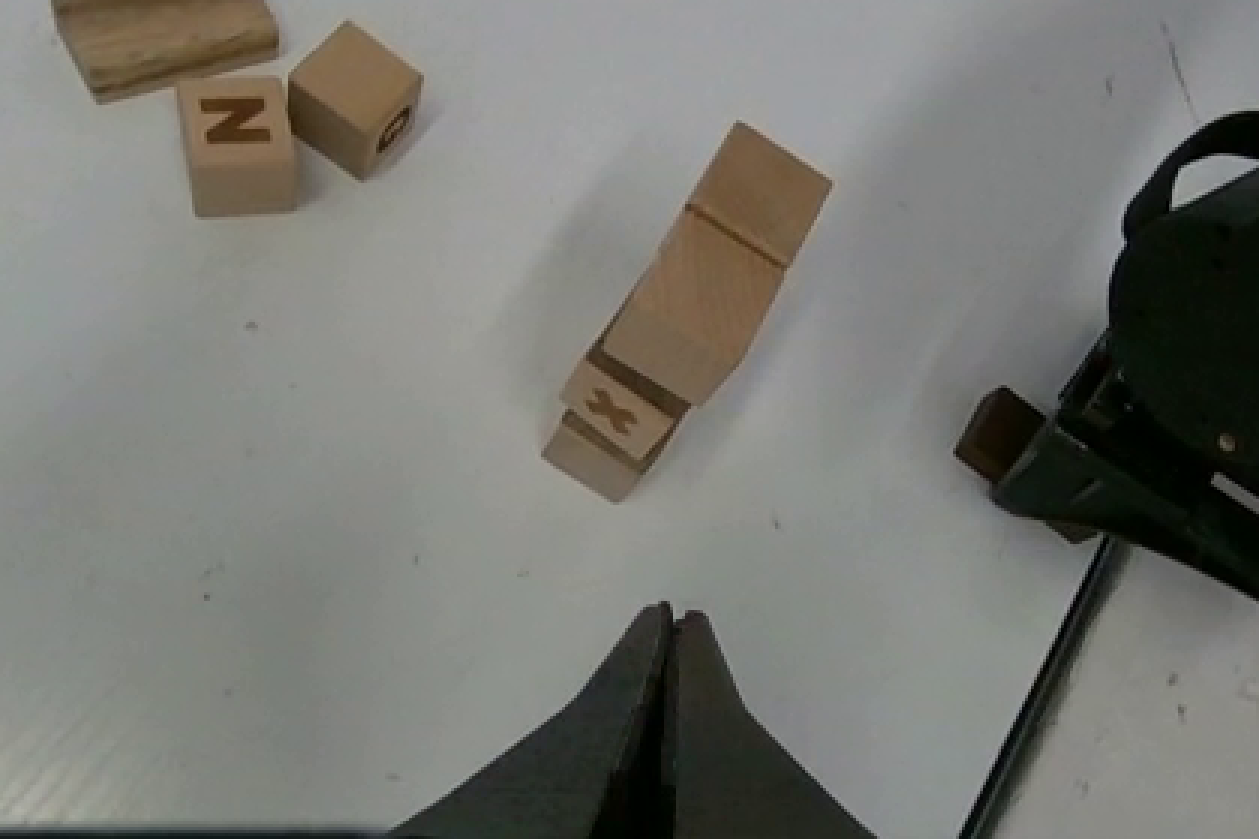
If this photo were flipped upside down, would the light-tan wood block located at (235, 130) appear below the plain tan wooden cube located at (692, 317)?
yes
If paint floods the photo upward from the bottom, does the light-tan wood block located at (235, 130) stay clear of it longer than the plain tan wooden cube located at (692, 317)?
yes
Of the plain tan wooden cube located at (692, 317) and the light-tan wood block located at (235, 130), how many sit further right in the photo than the light-tan wood block located at (235, 130): none or one?
one
If the camera were pointing due south, would the plain tan wooden cube located at (692, 317) be west or east of the light-tan wood block located at (235, 130)?
west
